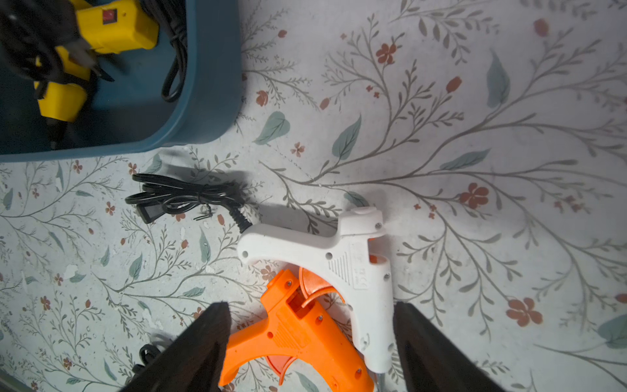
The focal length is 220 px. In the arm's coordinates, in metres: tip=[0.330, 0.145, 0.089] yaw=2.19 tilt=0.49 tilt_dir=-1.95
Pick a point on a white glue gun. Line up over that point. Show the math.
White glue gun: pixel (338, 257)
Spot straight below the gripper: (335, 266)
Gap right in the image ≈ 0.001 m
Gap up in the image ≈ 0.005 m
Image right, in the arm's axes = (cos(yaw), sin(yaw)) = (cos(2.19), sin(2.19)) = (-0.580, 0.814)
Image up, in the arm's axes = (-sin(yaw), cos(yaw)) = (-0.814, -0.580)
Move = gap right * image right + gap up * image up = 0.001 * (-0.580, 0.814) + 0.005 * (-0.814, -0.580) = (-0.005, -0.002) m
New position = tip + move = (0.330, 0.145) + (-0.005, -0.002) = (0.325, 0.143) m
Distance to move = sqrt((-0.005)^2 + (-0.002)^2) = 0.005 m
Lined up already (within 0.02 m)? 0.005 < 0.02, so yes
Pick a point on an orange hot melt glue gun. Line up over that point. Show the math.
Orange hot melt glue gun: pixel (299, 332)
Spot straight below the gripper: (335, 266)
Gap right in the image ≈ -0.027 m
Gap up in the image ≈ -0.050 m
Image right, in the arm's axes = (cos(yaw), sin(yaw)) = (cos(2.19), sin(2.19)) = (-0.580, 0.814)
Image up, in the arm's axes = (-sin(yaw), cos(yaw)) = (-0.814, -0.580)
Move = gap right * image right + gap up * image up = -0.027 * (-0.580, 0.814) + (-0.050) * (-0.814, -0.580) = (0.056, 0.007) m
New position = tip + move = (0.330, 0.145) + (0.056, 0.007) = (0.386, 0.152) m
Distance to move = sqrt(0.056^2 + 0.007^2) = 0.056 m
Lined up already (within 0.02 m)? 0.056 >= 0.02, so no
